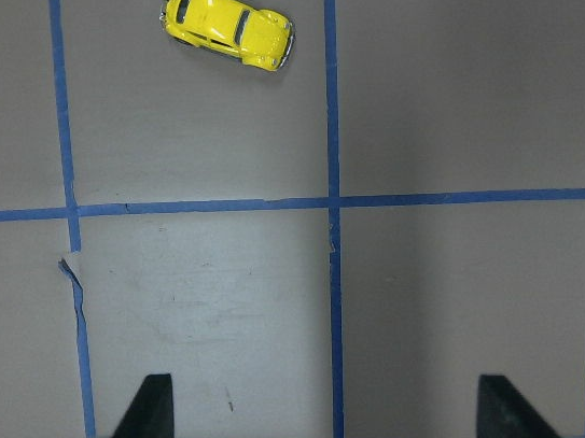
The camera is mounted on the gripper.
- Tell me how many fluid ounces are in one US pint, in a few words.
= 16 US fluid ounces
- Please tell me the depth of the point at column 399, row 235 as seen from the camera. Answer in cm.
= 46.3
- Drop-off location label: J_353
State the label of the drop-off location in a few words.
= J_353
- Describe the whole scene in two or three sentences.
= A yellow toy car sits near the top of a flat grey surface marked with a grid of blue tape. The tape is torn and peeling in one place on the left, and the surface has some scuffs. Two dark gripper fingertips show at the bottom corners.
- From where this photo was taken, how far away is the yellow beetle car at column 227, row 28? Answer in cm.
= 40.9
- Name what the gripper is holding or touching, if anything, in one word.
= Nothing
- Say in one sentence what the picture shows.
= The picture shows a small yellow toy car on a grey surface divided by lines of blue tape, seen from above a gripper.
